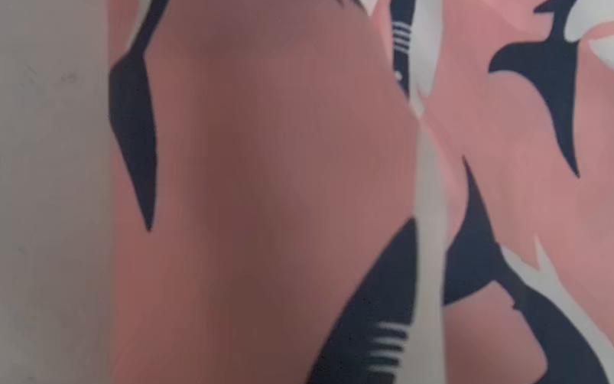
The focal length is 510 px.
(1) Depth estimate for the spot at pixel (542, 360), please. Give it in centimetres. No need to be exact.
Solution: 20cm
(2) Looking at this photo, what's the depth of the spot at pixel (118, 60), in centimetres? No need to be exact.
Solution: 11cm
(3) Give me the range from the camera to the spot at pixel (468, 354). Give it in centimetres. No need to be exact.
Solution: 18cm
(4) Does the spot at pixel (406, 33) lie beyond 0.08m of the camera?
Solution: yes
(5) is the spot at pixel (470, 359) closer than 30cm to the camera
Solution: yes
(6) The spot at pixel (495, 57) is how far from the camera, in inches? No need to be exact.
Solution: 8in
